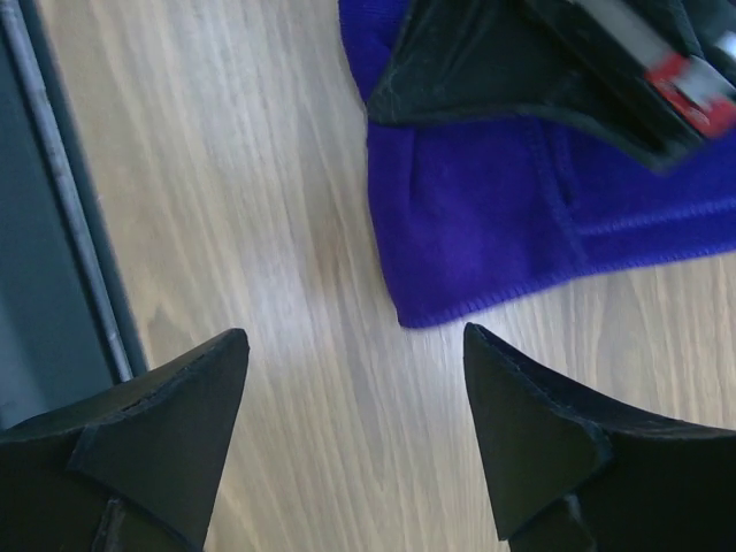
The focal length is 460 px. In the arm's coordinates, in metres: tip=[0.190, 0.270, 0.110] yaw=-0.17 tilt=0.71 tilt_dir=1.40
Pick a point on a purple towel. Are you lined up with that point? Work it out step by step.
Purple towel: at (495, 212)
Spot straight below the gripper: (360, 291)
Gap right in the image ≈ 0.062 m
Gap up in the image ≈ 0.039 m
Image right, in the arm's axes = (cos(yaw), sin(yaw)) = (cos(-0.17), sin(-0.17)) = (0.986, -0.169)
Image up, in the arm's axes = (-sin(yaw), cos(yaw)) = (0.169, 0.986)
Move = gap right × image right + gap up × image up = 0.062 × (0.986, -0.169) + 0.039 × (0.169, 0.986) = (0.068, 0.028) m
Goal = tip + move = (0.190, 0.270) + (0.068, 0.028) = (0.258, 0.298) m
Length of the move = √(0.068² + 0.028²) = 0.074 m
Lined up (within 0.02 m)? 0.074 ≥ 0.02, so no
